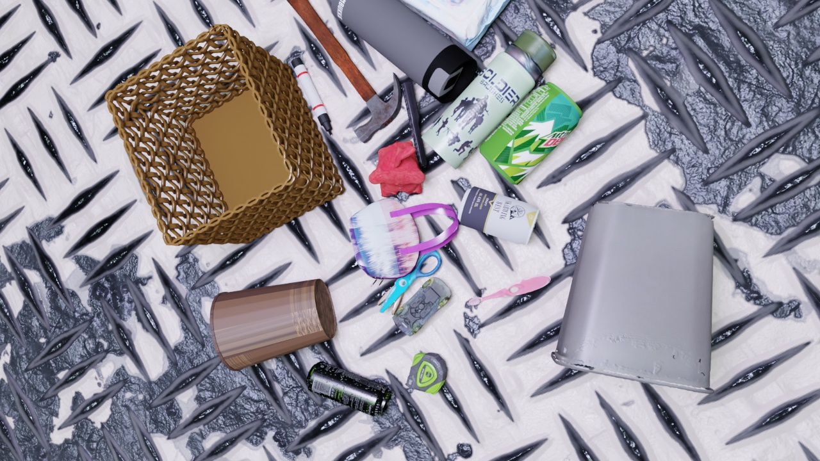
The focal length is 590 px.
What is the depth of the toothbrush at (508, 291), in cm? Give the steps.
Edge pixels: (467, 302), (550, 279)
True size across the view ≈ 13.6 cm
Size in the image = √((550 − 467)² + (302 − 279)²) = 86 px
Distance from the camera = focal length × true size ÷ size in the image = 590 × 13.6 ÷ 86 = 93.3 cm
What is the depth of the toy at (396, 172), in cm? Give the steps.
Edge pixels: (368, 177), (425, 177)
True size across the view ≈ 8.8 cm
Size in the image = 425 − 368 = 57 px
Distance from the camera = focal length × true size ÷ size in the image = 590 × 8.8 ÷ 57 = 91.1 cm
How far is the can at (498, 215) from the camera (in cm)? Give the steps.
Edge pixels: (461, 204), (534, 227)
True size across the view ≈ 11.7 cm
Size in the image = √((534 − 461)² + (227 − 204)²) = 77 px
Distance from the camera = focal length × true size ÷ size in the image = 590 × 11.7 ÷ 77 = 89.6 cm
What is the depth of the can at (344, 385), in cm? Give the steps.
Edge pixels: (308, 373), (388, 403)
True size across the view ≈ 13.9 cm
Size in the image = √((388 − 308)² + (403 − 373)²) = 85 px
Distance from the camera = focal length × true size ÷ size in the image = 590 × 13.9 ÷ 85 = 96.5 cm
